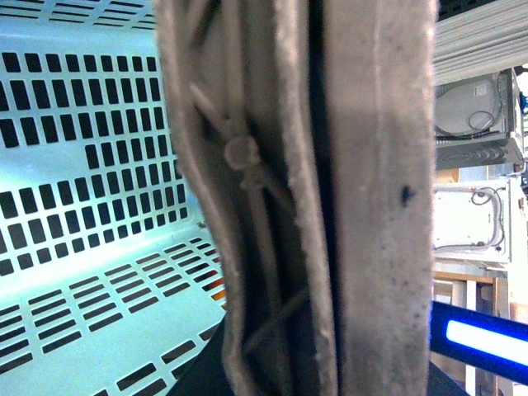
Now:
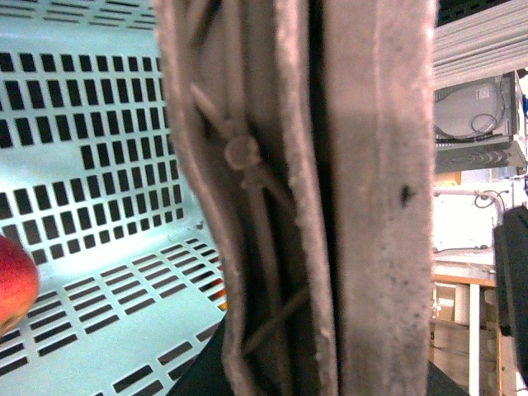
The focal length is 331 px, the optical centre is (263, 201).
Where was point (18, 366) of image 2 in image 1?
[15, 365]
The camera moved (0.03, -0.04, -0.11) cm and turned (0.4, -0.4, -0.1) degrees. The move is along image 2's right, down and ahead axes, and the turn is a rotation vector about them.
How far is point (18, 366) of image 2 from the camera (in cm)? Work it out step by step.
In image 1: (15, 365)
Lens distortion: small
With the camera's turn undone = (15, 365) rotated by (-0.4, 0.4, 0.1) degrees = (17, 367)
Disparity in x = 17 - 18 = -1 px, too small to triangulate
Depth: about 21.5 cm
